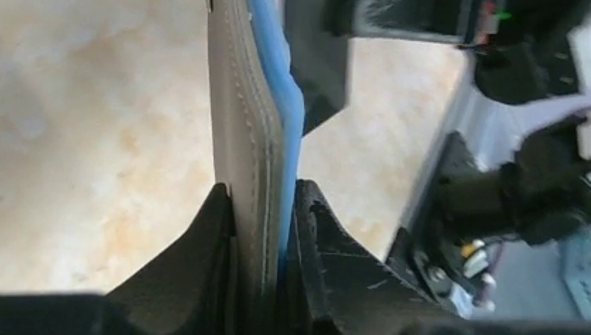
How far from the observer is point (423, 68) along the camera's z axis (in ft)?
2.120

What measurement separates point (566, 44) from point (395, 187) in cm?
20.6

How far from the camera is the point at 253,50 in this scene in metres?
0.102

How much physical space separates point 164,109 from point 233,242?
232 millimetres

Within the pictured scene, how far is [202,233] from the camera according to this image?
0.112 m

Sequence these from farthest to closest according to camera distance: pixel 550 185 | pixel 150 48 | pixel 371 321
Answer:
pixel 550 185 → pixel 150 48 → pixel 371 321

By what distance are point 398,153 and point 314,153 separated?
0.443 ft

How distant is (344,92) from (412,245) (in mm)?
300

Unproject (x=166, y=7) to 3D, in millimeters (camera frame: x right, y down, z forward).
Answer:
(-76, -94, 348)

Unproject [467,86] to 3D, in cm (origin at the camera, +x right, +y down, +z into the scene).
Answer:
(20.6, -9.8, 73.9)

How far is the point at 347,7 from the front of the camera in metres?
0.226

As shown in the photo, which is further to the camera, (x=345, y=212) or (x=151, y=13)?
(x=345, y=212)

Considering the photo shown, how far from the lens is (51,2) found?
28.3cm

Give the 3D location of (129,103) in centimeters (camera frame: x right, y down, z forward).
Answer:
(-8.7, -3.3, 31.2)

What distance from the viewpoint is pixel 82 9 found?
0.979 feet

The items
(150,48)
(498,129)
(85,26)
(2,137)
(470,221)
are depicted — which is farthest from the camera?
(498,129)

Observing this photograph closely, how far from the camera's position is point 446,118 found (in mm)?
662

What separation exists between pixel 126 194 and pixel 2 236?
67 mm

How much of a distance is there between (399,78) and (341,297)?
525 millimetres

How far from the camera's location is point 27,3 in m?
0.273

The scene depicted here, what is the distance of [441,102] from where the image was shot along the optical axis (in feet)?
2.185

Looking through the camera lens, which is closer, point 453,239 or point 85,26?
point 85,26

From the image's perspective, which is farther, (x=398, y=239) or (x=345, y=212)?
(x=398, y=239)
